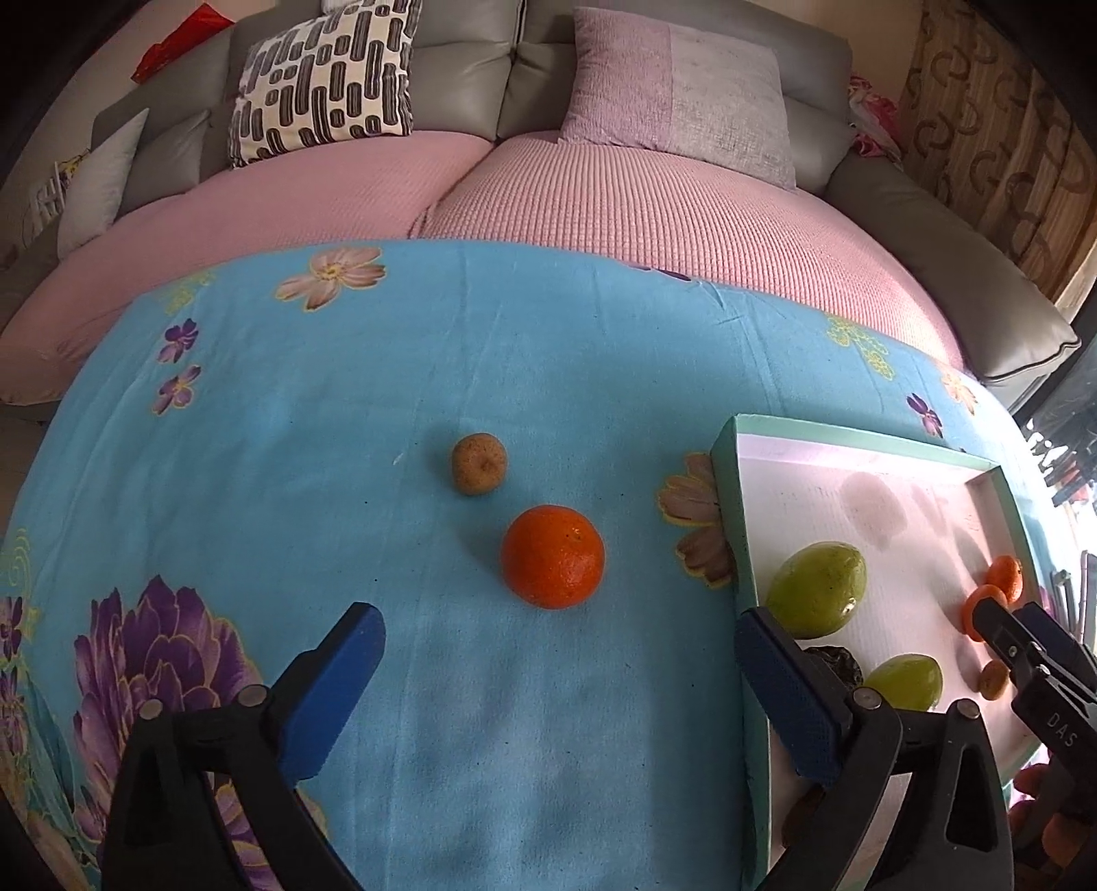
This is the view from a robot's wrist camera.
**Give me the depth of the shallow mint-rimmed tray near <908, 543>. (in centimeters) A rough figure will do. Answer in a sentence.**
The shallow mint-rimmed tray near <908, 543> is at a depth of 19 cm.

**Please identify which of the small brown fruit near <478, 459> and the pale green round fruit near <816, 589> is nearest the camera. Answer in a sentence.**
Looking at the small brown fruit near <478, 459> and the pale green round fruit near <816, 589>, the camera sits closer to the pale green round fruit.

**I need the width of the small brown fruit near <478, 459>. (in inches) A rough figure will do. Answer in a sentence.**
The small brown fruit near <478, 459> is approximately 1 in in width.

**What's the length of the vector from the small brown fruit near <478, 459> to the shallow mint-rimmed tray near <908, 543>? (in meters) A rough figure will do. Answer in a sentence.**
As the crow flies, the small brown fruit near <478, 459> to the shallow mint-rimmed tray near <908, 543> is 0.25 m.

